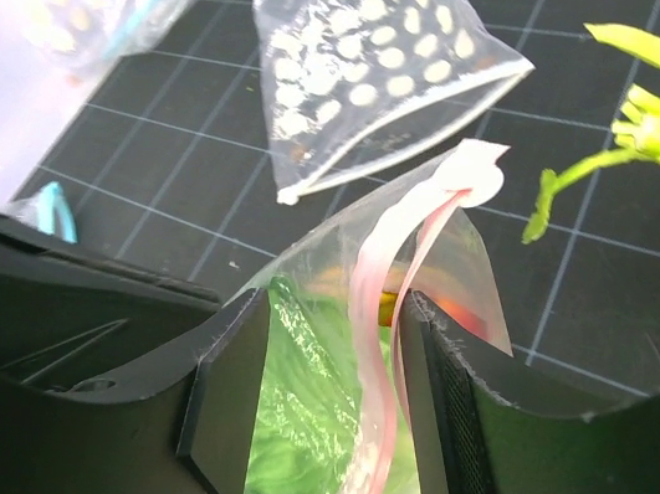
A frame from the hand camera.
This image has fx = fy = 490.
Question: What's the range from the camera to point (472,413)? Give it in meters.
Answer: About 0.070 meters.

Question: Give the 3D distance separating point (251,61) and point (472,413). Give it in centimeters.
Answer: 60.9 centimeters

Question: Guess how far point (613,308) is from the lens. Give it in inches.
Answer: Roughly 14.0 inches from the viewpoint.

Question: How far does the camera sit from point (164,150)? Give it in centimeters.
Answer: Point (164,150) sits about 58.4 centimeters away.

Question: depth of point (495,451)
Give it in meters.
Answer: Around 0.060 meters.

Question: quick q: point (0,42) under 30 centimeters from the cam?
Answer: No

